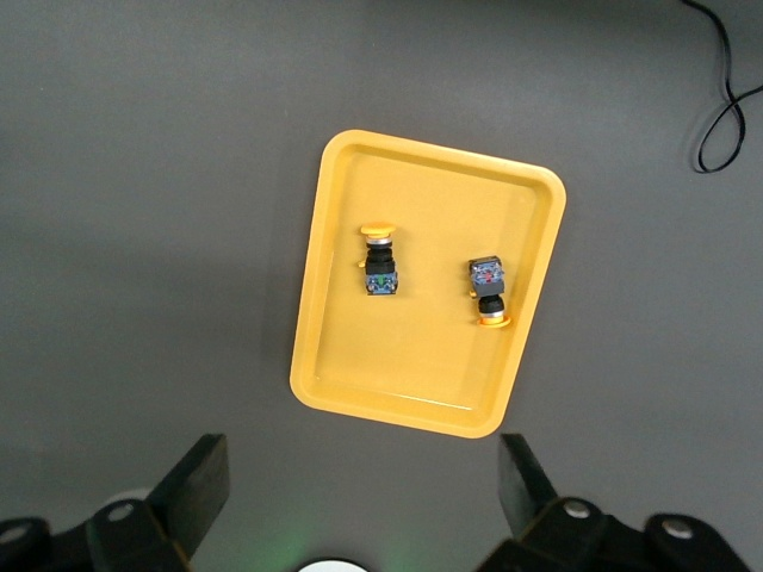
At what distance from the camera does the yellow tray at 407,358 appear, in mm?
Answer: 576 millimetres from the camera.
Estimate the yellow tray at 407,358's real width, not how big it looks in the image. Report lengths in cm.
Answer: Approximately 26.3 centimetres.
